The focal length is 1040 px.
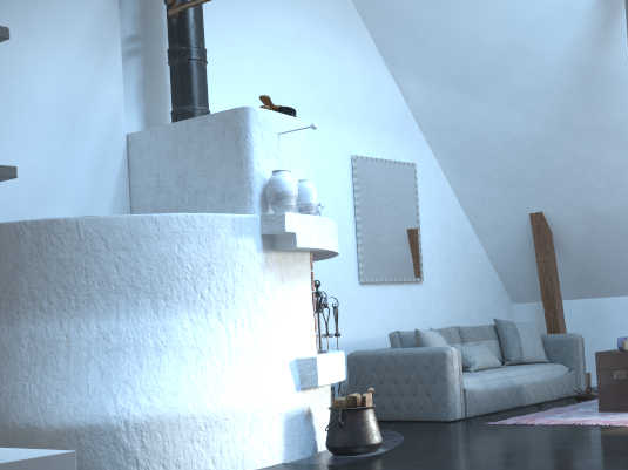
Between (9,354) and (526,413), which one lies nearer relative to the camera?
(9,354)

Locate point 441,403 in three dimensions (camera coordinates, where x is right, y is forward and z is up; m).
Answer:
(1.04, 8.36, -1.37)

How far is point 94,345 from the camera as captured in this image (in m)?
6.15

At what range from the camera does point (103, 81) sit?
24.7ft

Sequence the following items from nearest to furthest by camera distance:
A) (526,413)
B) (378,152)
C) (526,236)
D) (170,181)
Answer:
(170,181), (526,413), (378,152), (526,236)

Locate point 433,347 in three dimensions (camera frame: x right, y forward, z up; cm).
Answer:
(99, 853, -93)

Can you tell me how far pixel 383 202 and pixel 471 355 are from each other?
5.65 feet

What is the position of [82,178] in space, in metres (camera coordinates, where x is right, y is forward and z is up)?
(-1.56, 7.30, 0.38)

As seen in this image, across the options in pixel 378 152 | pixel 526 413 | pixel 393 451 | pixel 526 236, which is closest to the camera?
pixel 393 451

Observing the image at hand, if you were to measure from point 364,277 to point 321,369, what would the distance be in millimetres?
2850

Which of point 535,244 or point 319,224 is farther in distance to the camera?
point 535,244

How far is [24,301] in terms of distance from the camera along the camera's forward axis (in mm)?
6318

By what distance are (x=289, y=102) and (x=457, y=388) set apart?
2.88m

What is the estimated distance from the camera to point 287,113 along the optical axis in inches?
286

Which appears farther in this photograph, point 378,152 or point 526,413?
point 378,152

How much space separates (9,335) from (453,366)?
11.9 feet

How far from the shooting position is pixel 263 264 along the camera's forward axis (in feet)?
22.2

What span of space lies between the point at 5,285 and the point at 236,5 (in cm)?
352

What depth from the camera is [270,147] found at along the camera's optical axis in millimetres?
6982

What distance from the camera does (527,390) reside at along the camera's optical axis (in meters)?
9.23

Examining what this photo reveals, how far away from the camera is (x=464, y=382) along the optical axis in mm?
8625

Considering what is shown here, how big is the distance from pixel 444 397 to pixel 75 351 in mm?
3352

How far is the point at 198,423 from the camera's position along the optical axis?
607cm
